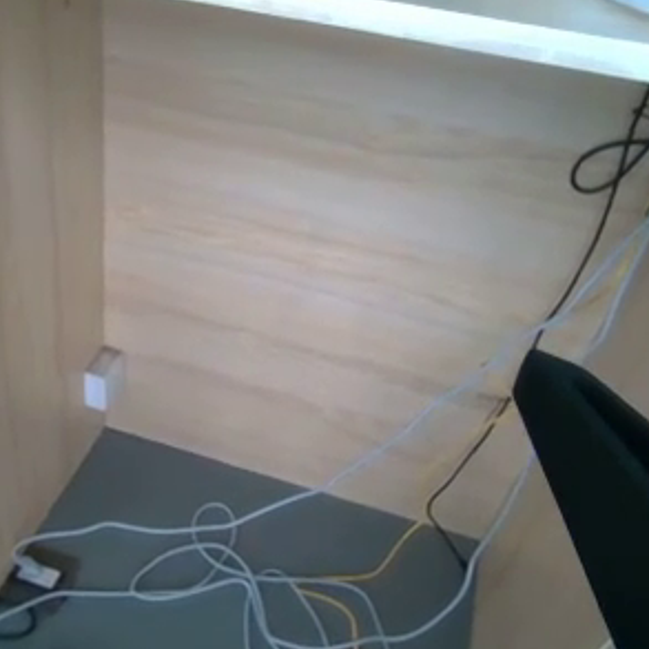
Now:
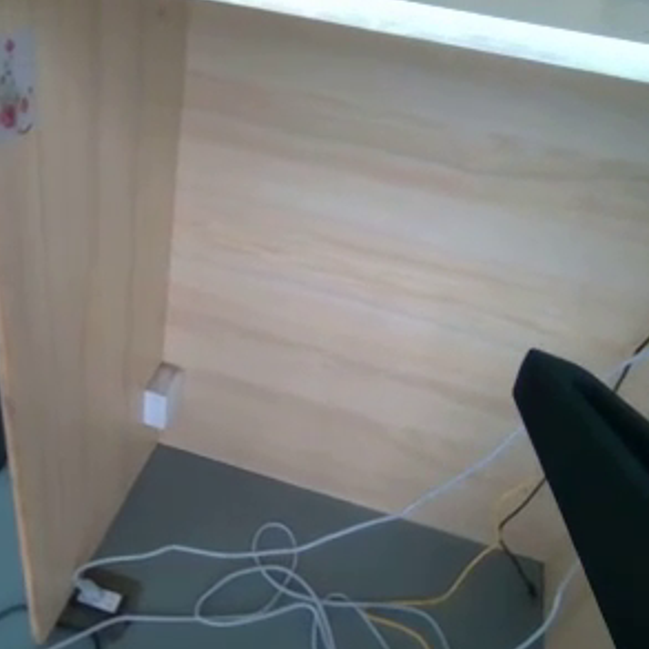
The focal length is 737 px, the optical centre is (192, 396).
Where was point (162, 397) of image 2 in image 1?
[102, 379]
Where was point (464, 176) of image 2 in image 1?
[370, 156]
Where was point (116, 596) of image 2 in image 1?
[54, 573]
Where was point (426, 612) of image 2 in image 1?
[358, 587]
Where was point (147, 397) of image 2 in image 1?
[87, 379]
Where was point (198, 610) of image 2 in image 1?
[133, 585]
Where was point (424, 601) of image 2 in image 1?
[356, 576]
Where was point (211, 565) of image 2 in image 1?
[148, 542]
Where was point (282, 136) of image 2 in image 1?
[198, 120]
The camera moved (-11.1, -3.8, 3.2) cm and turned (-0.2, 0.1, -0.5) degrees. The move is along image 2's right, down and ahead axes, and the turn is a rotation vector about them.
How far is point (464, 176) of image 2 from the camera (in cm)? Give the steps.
Same point in image 1: (370, 156)
Lens distortion: small
With the camera's turn undone = (370, 156) rotated by (0.2, -0.1, 0.5) degrees = (371, 155)
Disparity in x = 371 - 464 = -93 px
Pixels from centre = 371 - 192 = 179 px
Depth = (focal length * move right - pixels from centre * move ahead) / disparity = (737 * (-11.1) - 179 * 3.2) / (-93) = (-8180.7 - 572.8) / (-93) = -8753.5 / (-93) = 94.1 cm
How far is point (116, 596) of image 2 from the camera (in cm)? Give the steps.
Same point in image 1: (54, 573)
Lens distortion: small
With the camera's turn undone = (54, 573) rotated by (0.2, -0.1, 0.5) degrees = (51, 569)
Disparity in x = 51 - 116 = -65 px
Pixels from centre = 51 - 192 = -141 px
Depth = (focal length * move right - pixels from centre * move ahead) / disparity = (737 * (-11.1) - (-141) * 3.2) / (-65) = (-8180.7 - (-451.2)) / (-65) = -7729.5 / (-65) = 118.9 cm
